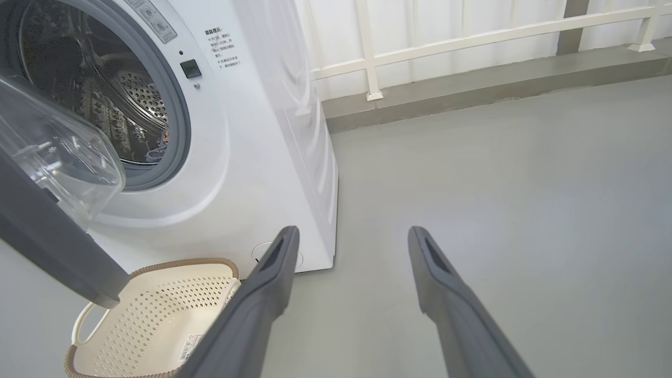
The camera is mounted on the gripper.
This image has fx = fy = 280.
measured distance point (x=215, y=44) to the basket @ (x=170, y=303)	54.7 centimeters
point (x=489, y=239) distance to camera	58.0 centimeters
the basket @ (x=170, y=303) distance from viewpoint	60.4 centimeters
camera depth of point (x=482, y=271)	52.6 centimeters
which farther point (x=569, y=149) vs point (x=442, y=122)	point (x=442, y=122)
Euclidean point (x=442, y=122)–point (x=122, y=343)	114.0 centimeters
distance camera to point (x=215, y=44)	33.7 centimeters
point (x=502, y=131) depth from viewpoint	91.8 centimeters
